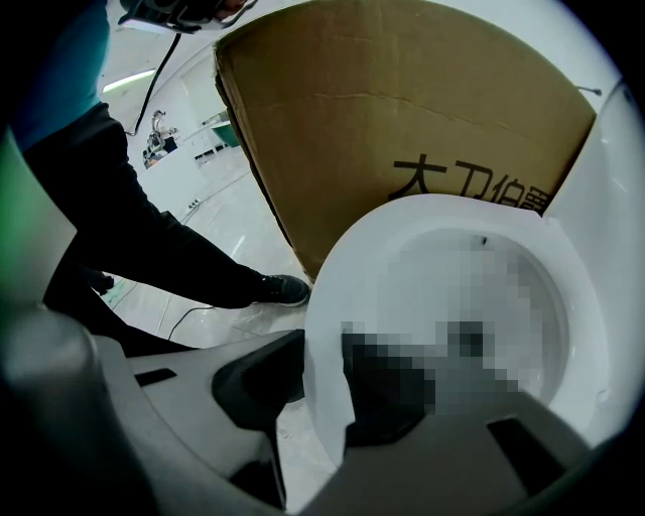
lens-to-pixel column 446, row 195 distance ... 0.182 m.
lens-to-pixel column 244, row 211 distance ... 0.958 m.
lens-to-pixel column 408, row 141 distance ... 0.152 m.
